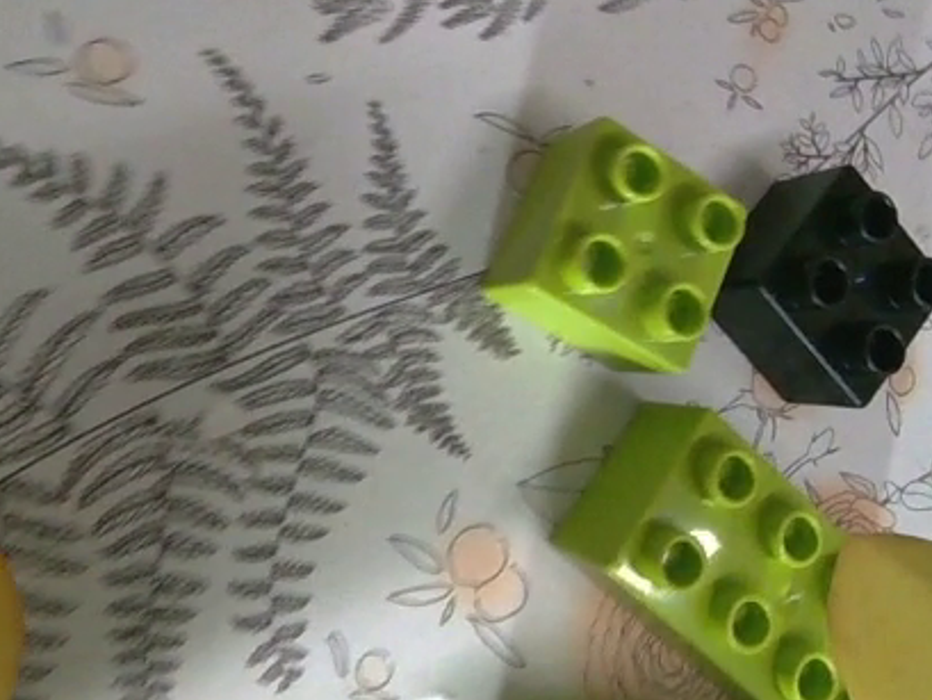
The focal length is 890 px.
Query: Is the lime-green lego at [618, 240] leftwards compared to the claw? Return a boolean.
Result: False
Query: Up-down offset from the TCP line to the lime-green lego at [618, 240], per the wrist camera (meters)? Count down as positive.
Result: -0.016
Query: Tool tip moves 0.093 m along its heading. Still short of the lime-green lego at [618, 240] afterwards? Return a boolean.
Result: False
